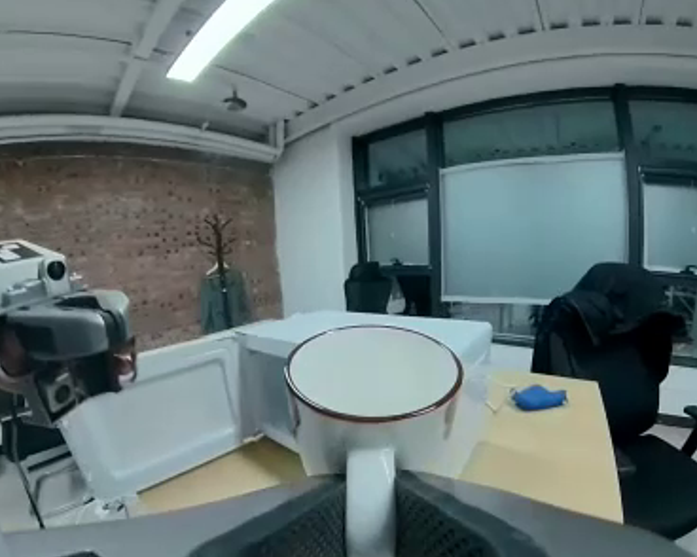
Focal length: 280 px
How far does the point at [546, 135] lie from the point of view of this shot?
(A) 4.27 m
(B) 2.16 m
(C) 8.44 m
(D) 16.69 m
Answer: B
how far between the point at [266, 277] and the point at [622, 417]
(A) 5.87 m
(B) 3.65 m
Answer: B
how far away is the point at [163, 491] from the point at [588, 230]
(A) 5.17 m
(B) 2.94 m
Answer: B
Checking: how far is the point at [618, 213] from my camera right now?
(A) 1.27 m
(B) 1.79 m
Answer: B
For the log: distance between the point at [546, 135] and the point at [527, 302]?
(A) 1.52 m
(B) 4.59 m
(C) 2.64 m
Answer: A
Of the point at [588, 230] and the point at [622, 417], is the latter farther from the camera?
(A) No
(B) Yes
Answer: A
